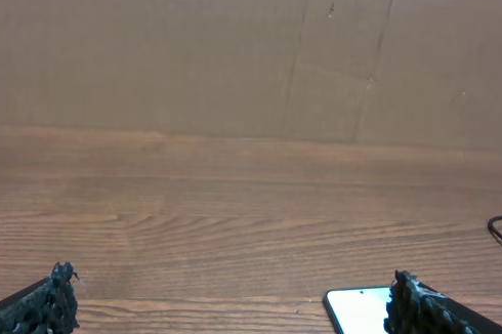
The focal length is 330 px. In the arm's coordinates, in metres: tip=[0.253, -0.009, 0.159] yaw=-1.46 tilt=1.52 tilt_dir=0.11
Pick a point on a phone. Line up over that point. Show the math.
Phone: at (354, 305)
Where the gripper would land: below the picture
Offset right in the picture ≈ 0.125 m
Offset up in the picture ≈ 0.138 m
Picture right, in the arm's axes = (cos(yaw), sin(yaw)) = (cos(-1.46), sin(-1.46)) = (0.111, -0.994)
Picture up, in the arm's axes = (-sin(yaw), cos(yaw)) = (0.994, 0.111)
Move = offset right × picture right + offset up × picture up = 0.125 × (0.111, -0.994) + 0.138 × (0.994, 0.111) = (0.151, -0.109) m
Goal = tip + move = (0.253, -0.009) + (0.151, -0.109) = (0.404, -0.118) m
Distance to move = √(0.151² + (-0.109)²) = 0.186 m
Lined up to begin with (within 0.02 m)? 0.186 ≥ 0.02, so no
